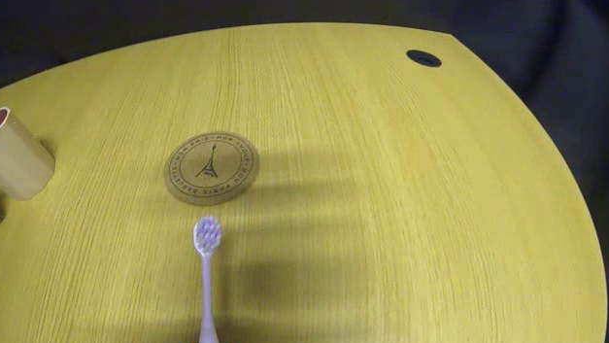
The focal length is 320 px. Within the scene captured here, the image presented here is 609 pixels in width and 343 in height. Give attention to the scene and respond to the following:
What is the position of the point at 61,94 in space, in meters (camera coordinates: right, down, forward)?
(-0.386, -0.169, 0.396)

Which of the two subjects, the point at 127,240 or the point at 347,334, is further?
the point at 127,240

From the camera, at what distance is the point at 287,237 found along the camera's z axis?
0.782ft

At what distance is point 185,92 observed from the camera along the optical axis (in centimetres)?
37.1

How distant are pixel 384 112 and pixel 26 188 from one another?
0.42 metres

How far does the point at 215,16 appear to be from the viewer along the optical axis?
18.24 inches

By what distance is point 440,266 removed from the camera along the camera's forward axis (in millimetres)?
228

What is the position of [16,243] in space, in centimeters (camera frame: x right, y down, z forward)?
(-29.0, 7.6, 21.0)

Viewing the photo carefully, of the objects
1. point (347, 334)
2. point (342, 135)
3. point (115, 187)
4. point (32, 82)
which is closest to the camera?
point (347, 334)

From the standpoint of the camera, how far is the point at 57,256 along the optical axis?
0.21 m

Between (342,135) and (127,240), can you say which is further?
(342,135)

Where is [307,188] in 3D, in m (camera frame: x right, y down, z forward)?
(0.003, 0.017, 0.272)

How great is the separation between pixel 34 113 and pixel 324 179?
47.2 cm

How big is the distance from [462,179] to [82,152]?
16.56 inches

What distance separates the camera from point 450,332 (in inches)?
7.55

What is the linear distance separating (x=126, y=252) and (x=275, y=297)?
131mm

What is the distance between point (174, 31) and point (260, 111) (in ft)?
0.99

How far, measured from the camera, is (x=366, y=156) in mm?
300

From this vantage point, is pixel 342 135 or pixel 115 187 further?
pixel 342 135

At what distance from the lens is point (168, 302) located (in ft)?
0.64

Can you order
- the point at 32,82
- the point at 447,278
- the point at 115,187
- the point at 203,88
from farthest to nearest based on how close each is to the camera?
1. the point at 32,82
2. the point at 203,88
3. the point at 115,187
4. the point at 447,278

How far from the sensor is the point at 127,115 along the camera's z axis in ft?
1.12

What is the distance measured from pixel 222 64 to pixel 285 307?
37.1 cm
